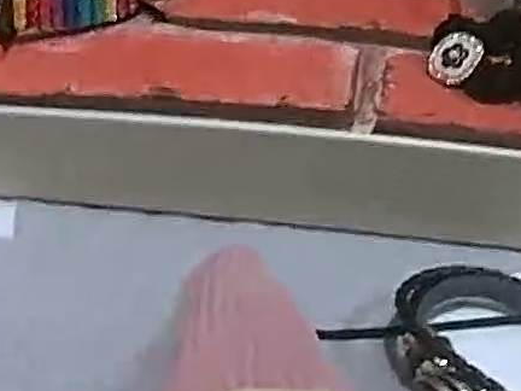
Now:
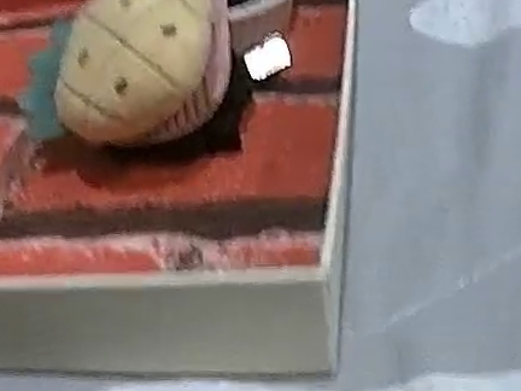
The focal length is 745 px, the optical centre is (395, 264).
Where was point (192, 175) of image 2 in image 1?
out of view
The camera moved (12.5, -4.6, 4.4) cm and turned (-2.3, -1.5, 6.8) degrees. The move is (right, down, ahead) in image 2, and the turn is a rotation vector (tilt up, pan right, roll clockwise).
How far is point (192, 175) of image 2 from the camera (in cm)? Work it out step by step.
In image 1: out of view, so can't triangulate
Depth by eye ≈ 23.5 cm
